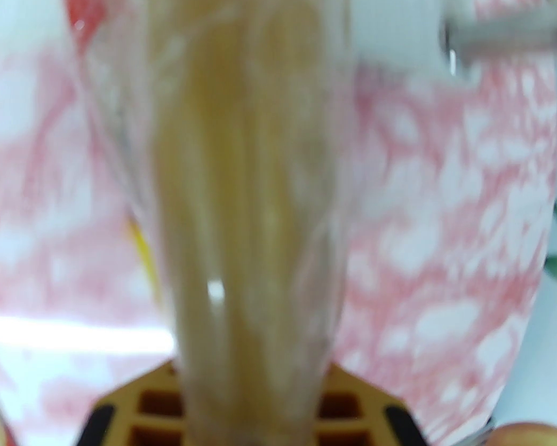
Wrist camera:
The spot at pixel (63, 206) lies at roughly 165 millimetres from the camera.
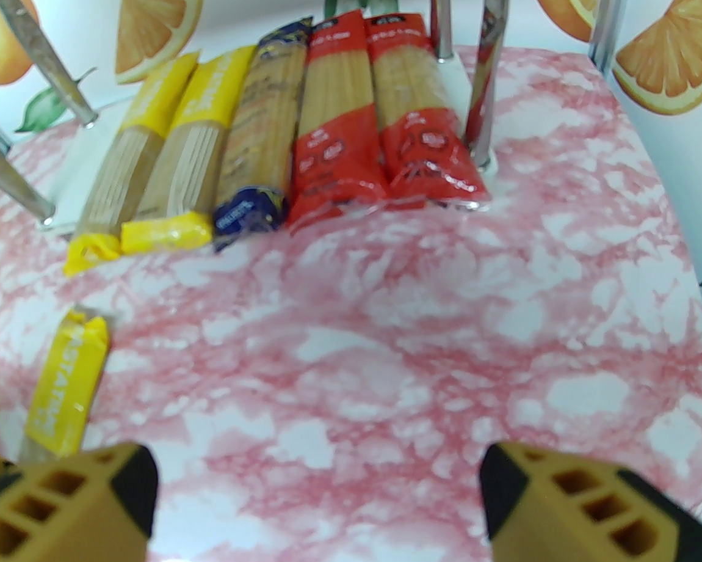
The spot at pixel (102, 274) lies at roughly 401 millimetres from the camera.
